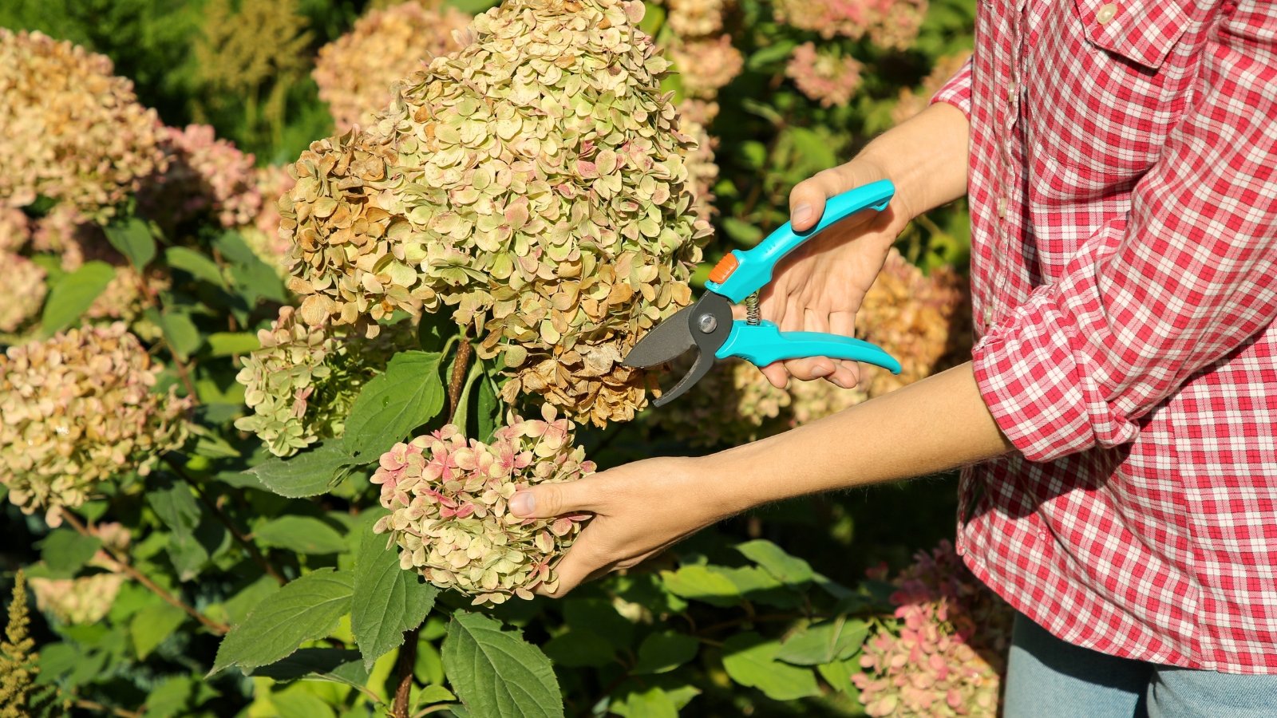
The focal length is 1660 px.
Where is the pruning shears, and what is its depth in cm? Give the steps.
Pixel: (745, 288)
Edges: (625, 364), (893, 193)
Apparent size = sqrt((893 - 625)^2 + (364 - 193)^2) = 318 px
Actual size ≈ 19.5 cm
Depth = focal length * actual size / apparent size = 1660 * 19.5 / 318 = 101.8 cm
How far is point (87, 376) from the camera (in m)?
1.25
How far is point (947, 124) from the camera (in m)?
1.15
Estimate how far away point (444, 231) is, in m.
0.91
